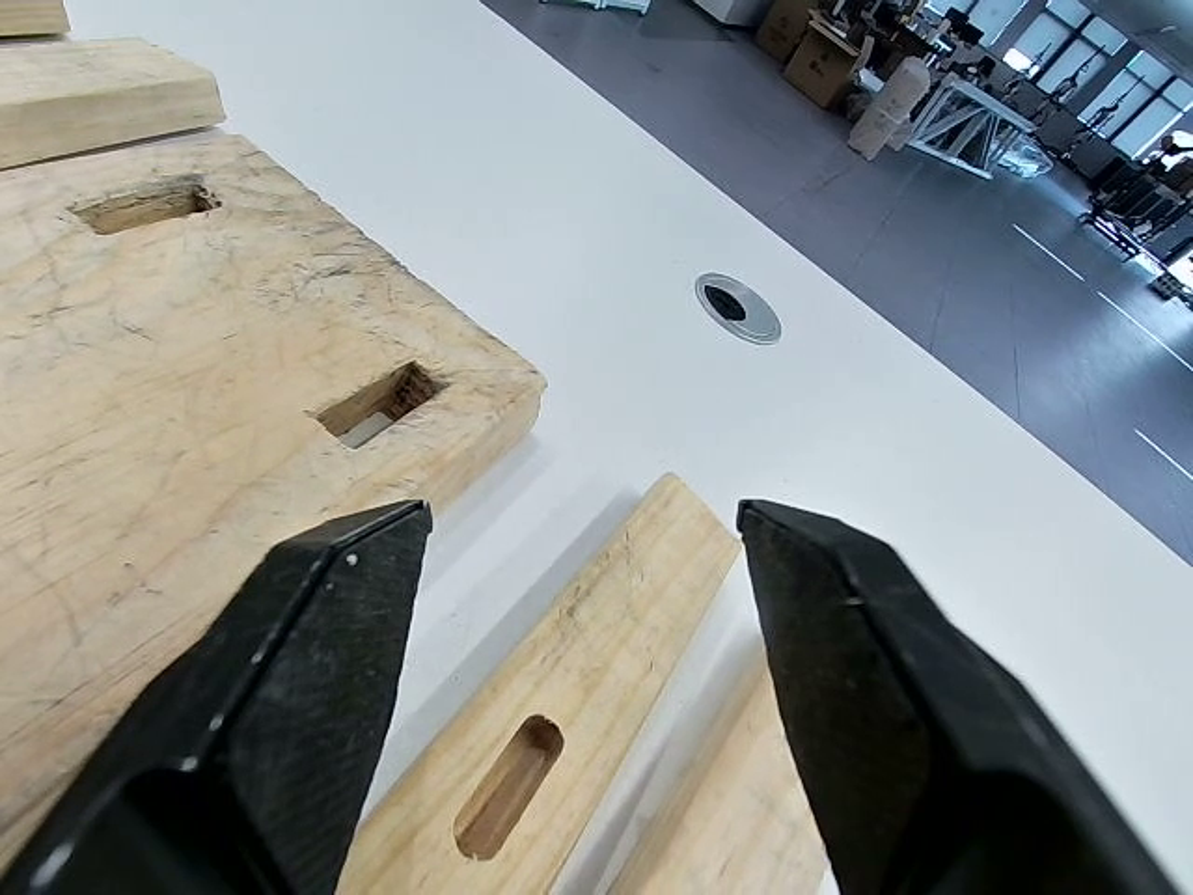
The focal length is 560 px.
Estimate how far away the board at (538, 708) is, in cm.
12.4
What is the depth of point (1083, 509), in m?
0.36
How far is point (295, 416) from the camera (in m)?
0.14
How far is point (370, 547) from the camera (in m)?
0.08
